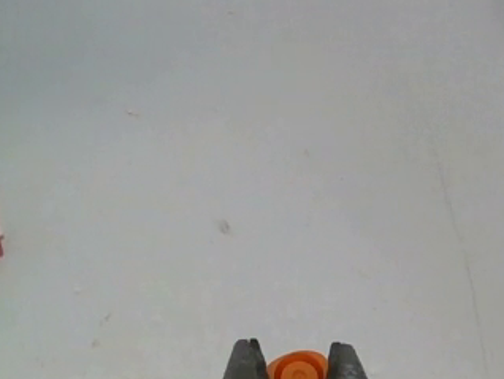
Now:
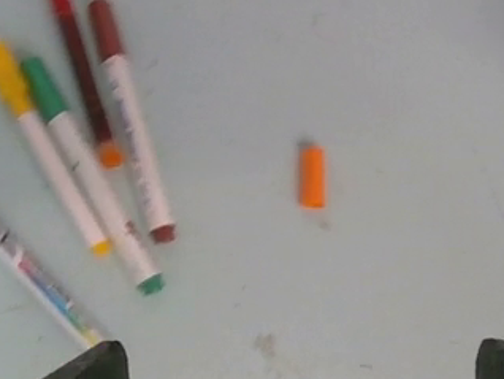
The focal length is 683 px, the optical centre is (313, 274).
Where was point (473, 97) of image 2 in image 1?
[433, 52]
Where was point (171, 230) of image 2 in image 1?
out of view
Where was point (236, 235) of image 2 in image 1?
[99, 243]
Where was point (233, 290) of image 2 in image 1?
[91, 324]
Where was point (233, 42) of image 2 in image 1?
out of view
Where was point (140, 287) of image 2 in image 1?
out of view
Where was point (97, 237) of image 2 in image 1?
out of view
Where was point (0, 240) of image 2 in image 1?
out of view
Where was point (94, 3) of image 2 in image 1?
out of view
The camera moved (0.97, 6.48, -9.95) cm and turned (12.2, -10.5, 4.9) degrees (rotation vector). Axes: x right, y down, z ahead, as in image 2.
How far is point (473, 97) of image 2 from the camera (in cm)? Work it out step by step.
Same point in image 1: (433, 52)
Lens distortion: small
With the camera's turn undone = (433, 52) rotated by (-12.2, 10.5, -4.9) degrees = (545, 184)
Disparity in y = 184 - 97 = 87 px
Pixels from centre = 184 - 274 = -90 px
Depth = (focal length * move down - pixels from centre * move ahead) / disparity = (683 * 6.48 - (-90) * (-9.95)) / 87 = (4425.84 - 895.5) / 87 = 3530.34 / 87 = 40.6 cm
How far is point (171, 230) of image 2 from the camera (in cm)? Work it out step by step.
Same point in image 1: out of view, so can't triangulate
Depth by eye: about 32.3 cm
